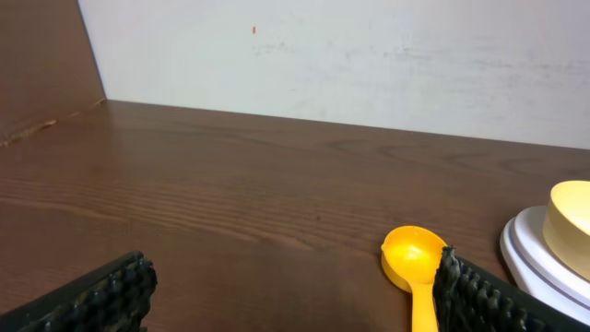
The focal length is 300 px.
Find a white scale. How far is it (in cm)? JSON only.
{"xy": [521, 254], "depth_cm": 28.9}
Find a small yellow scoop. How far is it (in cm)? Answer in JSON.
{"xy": [413, 262], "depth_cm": 30.7}
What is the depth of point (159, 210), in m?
0.359
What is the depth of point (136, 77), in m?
0.633
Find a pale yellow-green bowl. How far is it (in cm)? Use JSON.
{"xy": [572, 224], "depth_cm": 24.5}
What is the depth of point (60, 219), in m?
0.339
